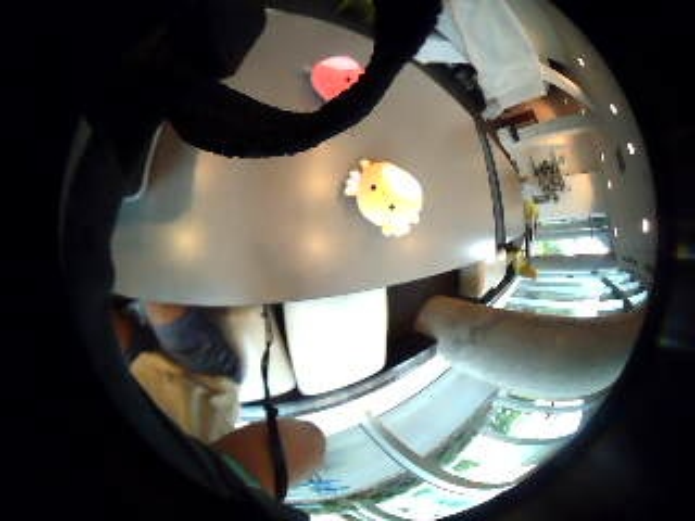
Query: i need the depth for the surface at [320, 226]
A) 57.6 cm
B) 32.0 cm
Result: B
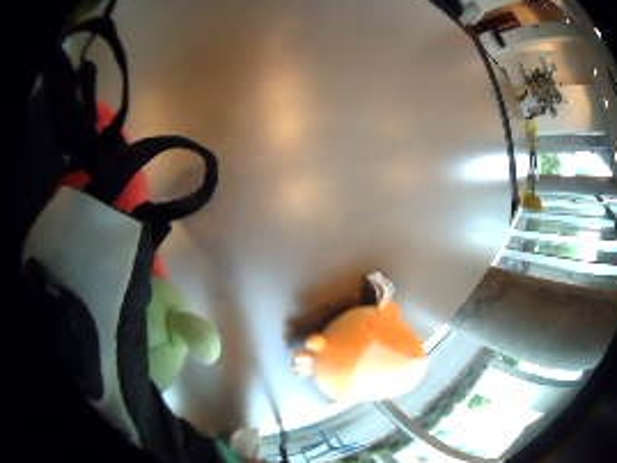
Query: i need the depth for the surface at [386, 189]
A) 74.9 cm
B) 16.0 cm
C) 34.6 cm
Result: B
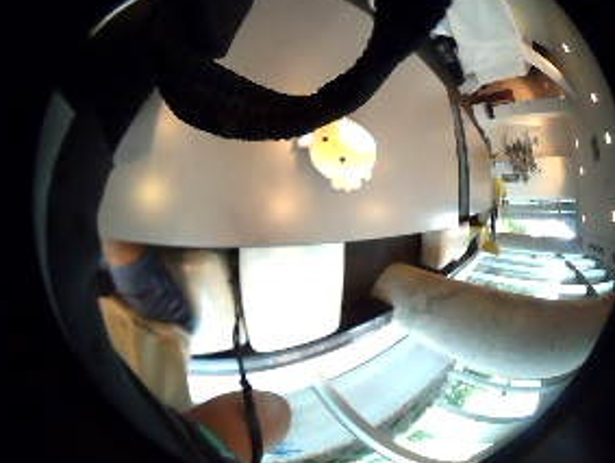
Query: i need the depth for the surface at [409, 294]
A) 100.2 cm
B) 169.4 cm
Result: A
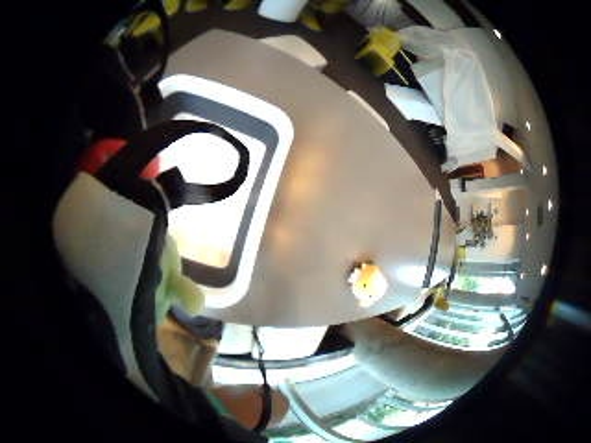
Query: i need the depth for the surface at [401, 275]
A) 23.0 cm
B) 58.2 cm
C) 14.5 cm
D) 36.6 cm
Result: B
